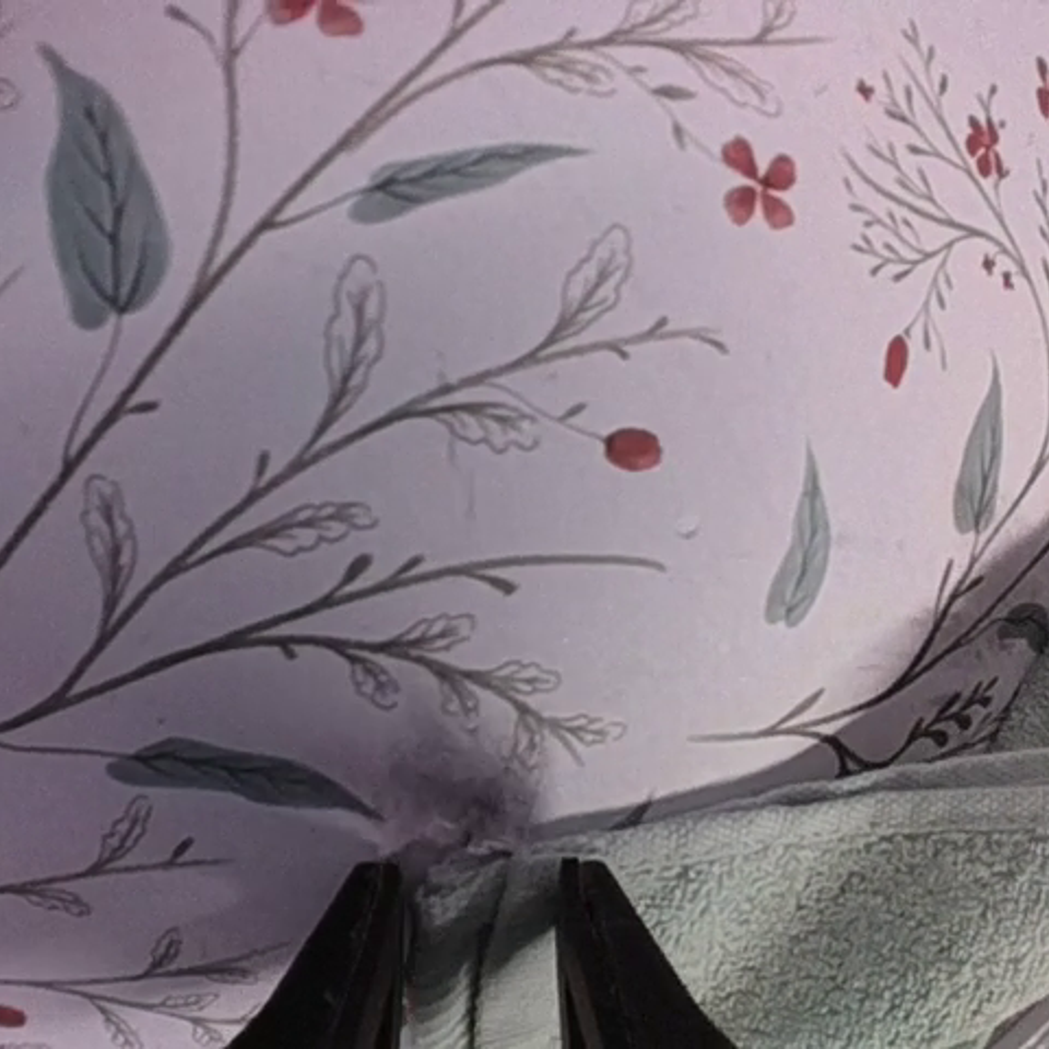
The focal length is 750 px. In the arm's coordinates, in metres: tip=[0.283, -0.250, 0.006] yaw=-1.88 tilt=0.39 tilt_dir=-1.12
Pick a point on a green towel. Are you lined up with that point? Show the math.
Green towel: at (894, 908)
Spot straight below the gripper: (480, 890)
Offset right in the image ≈ 0.063 m
Offset up in the image ≈ -0.011 m
Image right, in the arm's axes = (cos(yaw), sin(yaw)) = (cos(-1.88), sin(-1.88)) = (-0.304, -0.953)
Image up, in the arm's axes = (-sin(yaw), cos(yaw)) = (0.953, -0.304)
Move = offset right · image right + offset up · image up = 0.063 · (-0.304, -0.953) + (-0.011) · (0.953, -0.304) = (-0.030, -0.057) m
New position = tip + move = (0.283, -0.250) + (-0.030, -0.057) = (0.253, -0.307) m
Length of the move = √((-0.030)² + (-0.057)²) = 0.064 m
Lined up (within 0.02 m)? 0.064 ≥ 0.02, so no
